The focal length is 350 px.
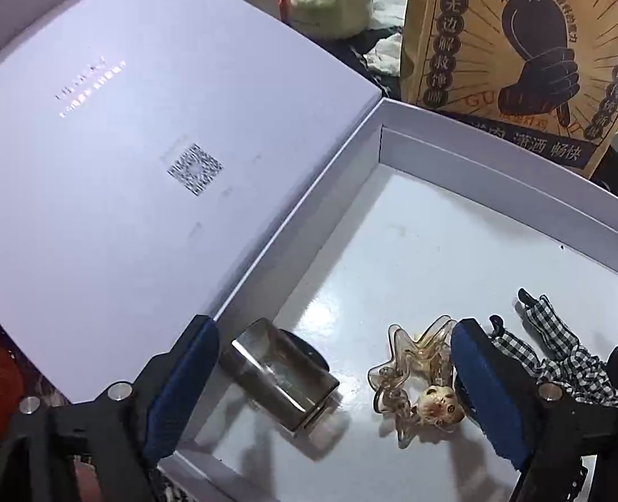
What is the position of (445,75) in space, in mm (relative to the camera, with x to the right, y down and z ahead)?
(76, -98, 165)

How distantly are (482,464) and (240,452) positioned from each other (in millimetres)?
123

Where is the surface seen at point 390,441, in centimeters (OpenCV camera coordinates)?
(3.9, 9.5, 15.0)

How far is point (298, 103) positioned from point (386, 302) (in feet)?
0.38

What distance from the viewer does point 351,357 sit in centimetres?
17.4

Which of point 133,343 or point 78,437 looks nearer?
point 78,437

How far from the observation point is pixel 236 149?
15.1cm

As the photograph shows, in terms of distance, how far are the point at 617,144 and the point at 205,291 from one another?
0.37 m

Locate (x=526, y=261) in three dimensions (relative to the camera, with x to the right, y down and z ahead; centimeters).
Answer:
(13.5, 0.9, 18.6)

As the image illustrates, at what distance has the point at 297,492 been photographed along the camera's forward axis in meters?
0.14

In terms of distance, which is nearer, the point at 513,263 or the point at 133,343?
the point at 133,343

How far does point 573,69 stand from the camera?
0.13 metres

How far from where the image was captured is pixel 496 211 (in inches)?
8.04

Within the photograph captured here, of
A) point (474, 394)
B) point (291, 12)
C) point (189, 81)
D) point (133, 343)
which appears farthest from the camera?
point (291, 12)

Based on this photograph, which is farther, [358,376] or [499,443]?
[358,376]

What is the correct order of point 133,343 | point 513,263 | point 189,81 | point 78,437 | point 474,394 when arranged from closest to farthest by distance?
point 78,437
point 474,394
point 133,343
point 189,81
point 513,263

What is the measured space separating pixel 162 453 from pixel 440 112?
212 millimetres

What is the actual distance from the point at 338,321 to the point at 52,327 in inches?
5.54

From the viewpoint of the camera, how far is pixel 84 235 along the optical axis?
123mm

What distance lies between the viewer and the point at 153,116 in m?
0.14

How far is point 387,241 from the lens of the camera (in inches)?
8.00

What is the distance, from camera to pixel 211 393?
15.8cm

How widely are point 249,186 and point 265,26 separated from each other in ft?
0.36
